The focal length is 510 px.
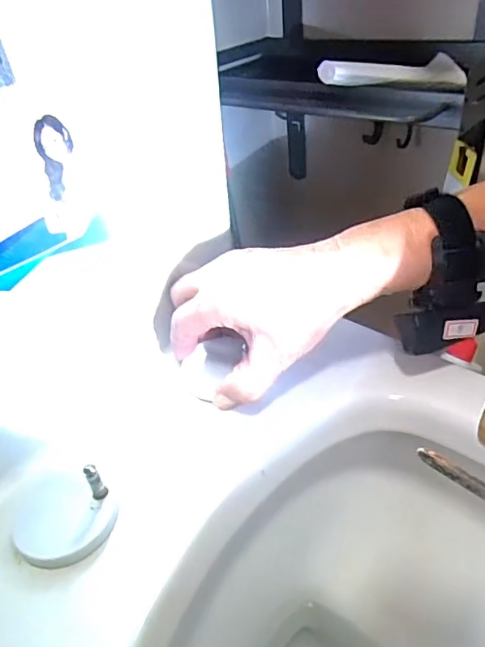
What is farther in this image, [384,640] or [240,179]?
[240,179]

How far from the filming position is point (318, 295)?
0.334 m

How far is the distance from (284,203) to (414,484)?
0.455 m

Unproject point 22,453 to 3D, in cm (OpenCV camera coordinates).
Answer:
(-14.8, 8.8, 34.4)

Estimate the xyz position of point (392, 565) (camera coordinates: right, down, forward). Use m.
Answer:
(0.123, 0.198, 0.419)

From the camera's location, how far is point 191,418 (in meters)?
0.366

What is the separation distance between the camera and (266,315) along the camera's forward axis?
0.335 m

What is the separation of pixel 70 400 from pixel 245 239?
464 mm

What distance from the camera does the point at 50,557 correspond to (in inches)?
11.04

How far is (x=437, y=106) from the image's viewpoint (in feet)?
1.428

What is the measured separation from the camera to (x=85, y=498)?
307 mm

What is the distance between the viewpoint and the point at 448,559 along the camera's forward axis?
1.334ft

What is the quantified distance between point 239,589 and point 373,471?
0.480ft

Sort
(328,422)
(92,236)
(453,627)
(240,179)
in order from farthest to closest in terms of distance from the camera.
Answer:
(240,179), (453,627), (328,422), (92,236)

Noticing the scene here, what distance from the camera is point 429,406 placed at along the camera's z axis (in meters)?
0.358

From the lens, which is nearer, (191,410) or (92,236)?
(92,236)

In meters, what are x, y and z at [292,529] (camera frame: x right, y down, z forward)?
(0.043, 0.177, 0.440)

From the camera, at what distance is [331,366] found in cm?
38.6

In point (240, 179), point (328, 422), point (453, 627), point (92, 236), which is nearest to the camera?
point (92, 236)

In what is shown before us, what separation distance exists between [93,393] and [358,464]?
0.226m

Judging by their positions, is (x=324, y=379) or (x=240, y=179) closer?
(x=324, y=379)

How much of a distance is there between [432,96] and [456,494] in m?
0.337

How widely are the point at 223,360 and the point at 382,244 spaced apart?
0.475 ft
